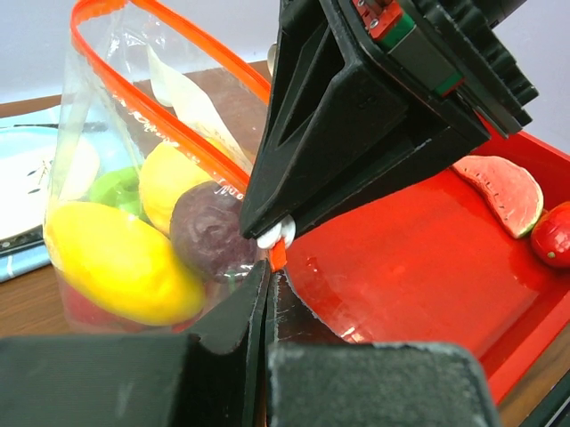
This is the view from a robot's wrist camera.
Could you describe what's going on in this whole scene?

Black robot grippers are working beside a clear plastic bag with an orange rim, which is filled with colourful items that look like fruit and vegetables. To the right is a red tray with a watermelon slice and a round red item in it. A pale blue item with a white shape on it lies at the left on a brown surface.

Please report the distance between the lens and the watermelon slice @ (503, 192). A rough figure will do. Use a full sentence.

From where the picture was taken, the watermelon slice @ (503, 192) is about 457 millimeters away.

quick q: the point at (473, 141) under 45 millimeters from the cam?

No

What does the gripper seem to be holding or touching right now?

The bag's orange edge

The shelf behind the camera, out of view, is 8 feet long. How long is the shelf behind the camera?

The shelf behind the camera is 8 feet long.

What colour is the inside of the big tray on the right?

Red

